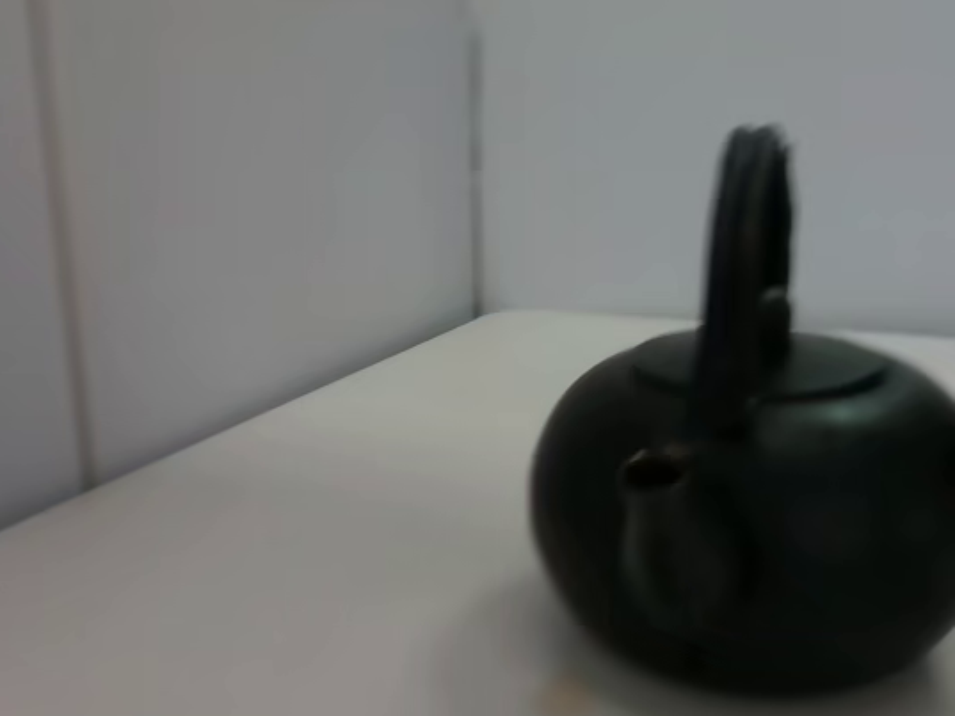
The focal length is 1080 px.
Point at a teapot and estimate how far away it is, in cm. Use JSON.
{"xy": [760, 532], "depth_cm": 27.5}
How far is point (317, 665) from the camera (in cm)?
34.3
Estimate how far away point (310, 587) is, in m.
0.396
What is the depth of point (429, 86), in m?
0.733
